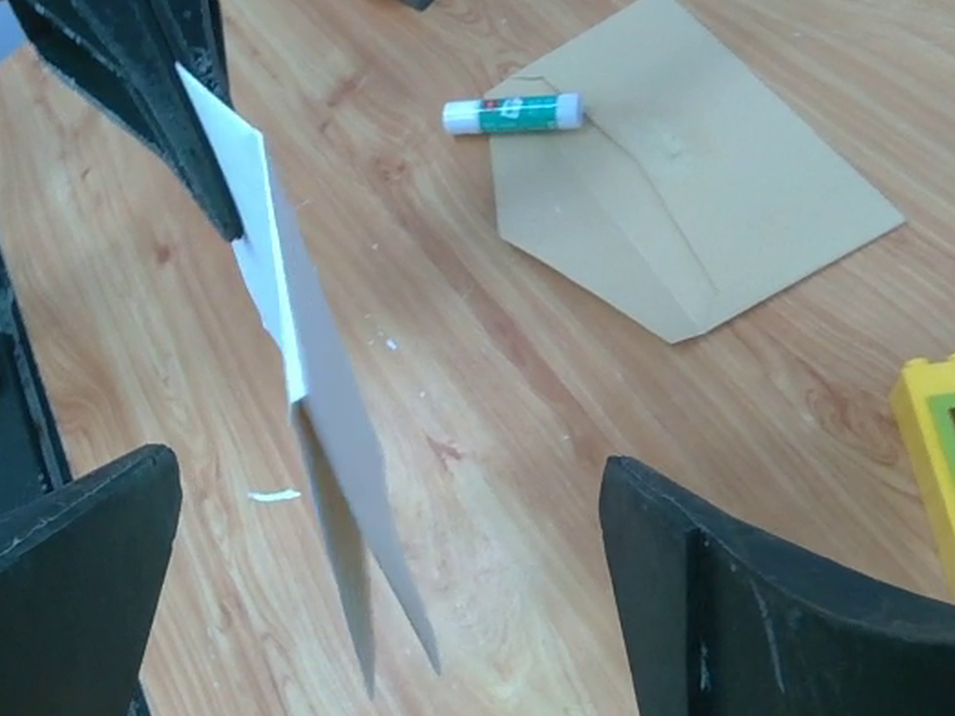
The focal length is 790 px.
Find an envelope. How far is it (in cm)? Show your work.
Location: (691, 201)
Endpoints: (577, 281), (764, 84)
Span in the image = sqrt((764 - 577)^2 + (281 - 84)^2) = 272 px
True span ≈ 15.5 cm
Distance = focal length * true span / span in the image = 790 * 15.5 / 272 = 45.0 cm
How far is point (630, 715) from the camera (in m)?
0.329
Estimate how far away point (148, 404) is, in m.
0.491
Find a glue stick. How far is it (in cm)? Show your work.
Location: (514, 114)
Endpoints: (442, 119), (581, 110)
Span in the image = sqrt((581 - 442)^2 + (119 - 110)^2) = 139 px
True span ≈ 8.4 cm
Distance = focal length * true span / span in the image = 790 * 8.4 / 139 = 47.7 cm
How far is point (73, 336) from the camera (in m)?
0.539
